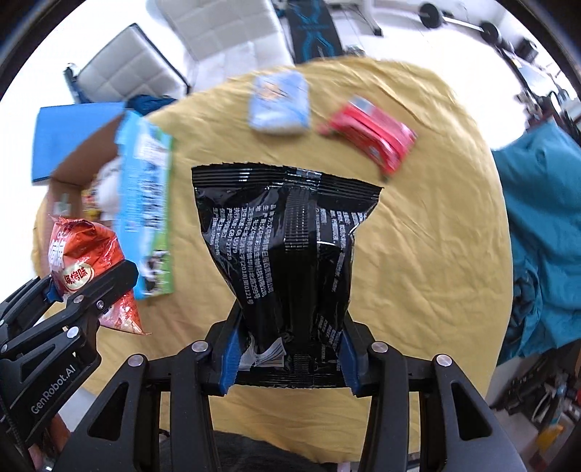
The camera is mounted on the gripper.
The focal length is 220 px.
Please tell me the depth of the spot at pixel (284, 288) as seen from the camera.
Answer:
About 0.081 meters.
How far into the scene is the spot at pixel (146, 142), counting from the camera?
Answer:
Looks like 0.231 meters.
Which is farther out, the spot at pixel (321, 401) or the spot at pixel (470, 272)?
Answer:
That would be the spot at pixel (321, 401).
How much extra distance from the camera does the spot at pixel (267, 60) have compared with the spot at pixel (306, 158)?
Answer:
Close to 0.334 meters.
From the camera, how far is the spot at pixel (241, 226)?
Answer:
0.080 meters.
